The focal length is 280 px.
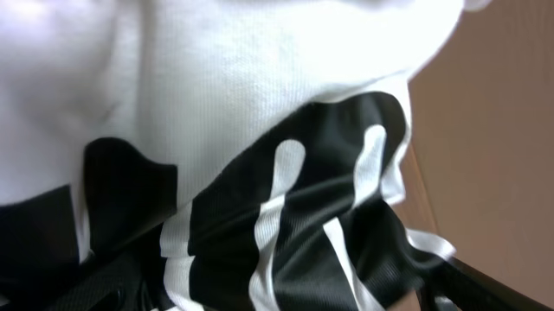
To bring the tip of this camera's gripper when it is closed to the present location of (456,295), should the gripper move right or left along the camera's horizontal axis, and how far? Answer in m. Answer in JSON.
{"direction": "right", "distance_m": 0.048}

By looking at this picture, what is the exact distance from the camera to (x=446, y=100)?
1.339ft

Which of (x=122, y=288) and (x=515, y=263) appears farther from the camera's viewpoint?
(x=515, y=263)

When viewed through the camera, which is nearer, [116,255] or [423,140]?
[116,255]

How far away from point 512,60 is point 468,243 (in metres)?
0.426

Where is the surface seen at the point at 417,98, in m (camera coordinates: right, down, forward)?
(0.217, -0.089, 0.433)

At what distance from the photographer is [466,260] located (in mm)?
645

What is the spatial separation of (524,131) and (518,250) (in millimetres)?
293

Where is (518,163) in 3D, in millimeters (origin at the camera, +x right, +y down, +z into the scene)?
(358, 11, 411)

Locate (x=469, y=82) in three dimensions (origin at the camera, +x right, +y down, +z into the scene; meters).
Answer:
(0.257, -0.099, 0.372)

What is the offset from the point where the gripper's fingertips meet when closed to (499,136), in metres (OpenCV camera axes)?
(0.320, -0.062, 0.305)

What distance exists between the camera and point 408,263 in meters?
0.087

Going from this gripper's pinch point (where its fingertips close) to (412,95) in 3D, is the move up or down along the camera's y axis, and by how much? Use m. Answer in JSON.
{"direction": "up", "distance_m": 0.128}

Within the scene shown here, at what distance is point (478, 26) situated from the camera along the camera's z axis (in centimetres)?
32.4

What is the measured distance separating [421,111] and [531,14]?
17.6 centimetres

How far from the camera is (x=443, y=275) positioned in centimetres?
7.7

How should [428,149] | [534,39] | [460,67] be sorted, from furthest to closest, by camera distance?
[428,149]
[460,67]
[534,39]

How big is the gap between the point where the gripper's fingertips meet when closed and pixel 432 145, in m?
0.468

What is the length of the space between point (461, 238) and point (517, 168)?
247 mm

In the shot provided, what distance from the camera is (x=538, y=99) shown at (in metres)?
0.340

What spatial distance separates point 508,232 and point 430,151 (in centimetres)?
22.1

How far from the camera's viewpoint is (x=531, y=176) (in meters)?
0.415

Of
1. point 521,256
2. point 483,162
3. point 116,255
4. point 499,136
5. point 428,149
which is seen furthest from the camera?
point 521,256

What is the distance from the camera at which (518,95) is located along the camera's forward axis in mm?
349

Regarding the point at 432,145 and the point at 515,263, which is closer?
the point at 432,145

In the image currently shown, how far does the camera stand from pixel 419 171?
0.527m

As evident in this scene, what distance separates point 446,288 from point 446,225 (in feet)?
2.047
